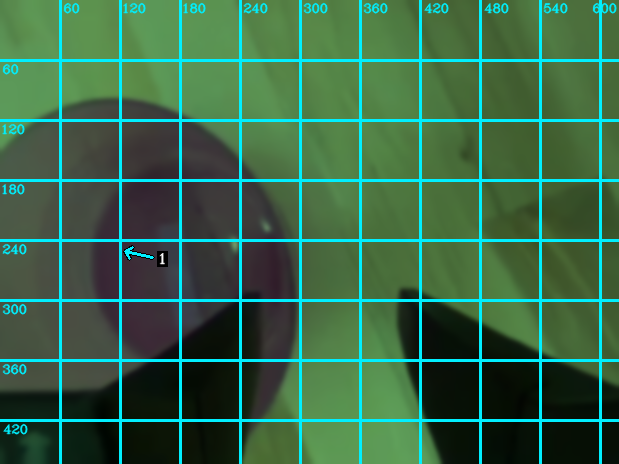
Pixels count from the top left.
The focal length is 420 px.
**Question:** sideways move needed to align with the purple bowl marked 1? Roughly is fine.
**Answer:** 8 centimeters to the left

